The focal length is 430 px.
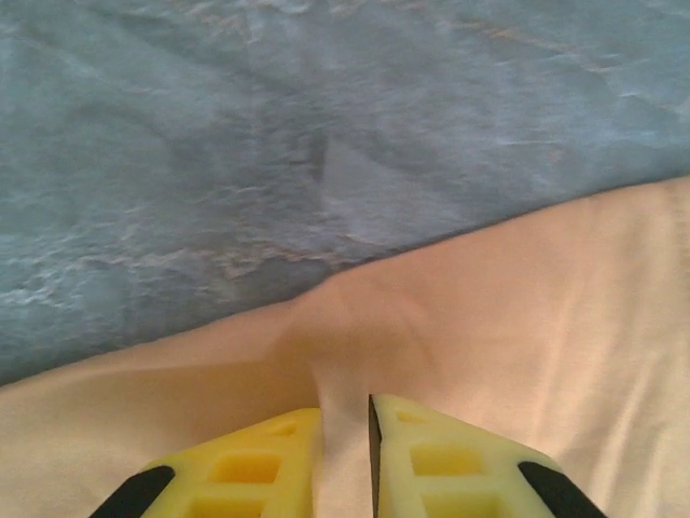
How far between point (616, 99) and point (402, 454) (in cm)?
9.0

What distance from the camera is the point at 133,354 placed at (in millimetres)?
85

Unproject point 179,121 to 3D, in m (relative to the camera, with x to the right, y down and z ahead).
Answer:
(-0.030, -0.026, 0.078)

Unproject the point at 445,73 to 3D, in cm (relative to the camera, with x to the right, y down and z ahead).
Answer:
(2.2, -3.8, 8.6)

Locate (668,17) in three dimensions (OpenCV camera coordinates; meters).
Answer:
(0.073, -0.054, 0.093)

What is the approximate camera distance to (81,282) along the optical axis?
8.0 centimetres

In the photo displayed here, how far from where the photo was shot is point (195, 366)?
0.087 meters

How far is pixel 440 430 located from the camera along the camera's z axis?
7.0cm

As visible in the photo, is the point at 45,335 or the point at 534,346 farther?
the point at 534,346

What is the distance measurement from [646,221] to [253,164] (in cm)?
9.5

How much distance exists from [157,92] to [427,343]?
7.6 centimetres

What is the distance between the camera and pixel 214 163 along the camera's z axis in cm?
8.1

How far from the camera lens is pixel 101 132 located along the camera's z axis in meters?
0.076

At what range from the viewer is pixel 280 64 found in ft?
0.261

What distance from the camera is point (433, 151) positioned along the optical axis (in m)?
0.089

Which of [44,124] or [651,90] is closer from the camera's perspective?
[44,124]

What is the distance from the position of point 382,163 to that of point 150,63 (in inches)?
1.84

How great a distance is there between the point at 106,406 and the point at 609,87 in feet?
0.419

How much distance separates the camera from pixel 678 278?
0.356 ft
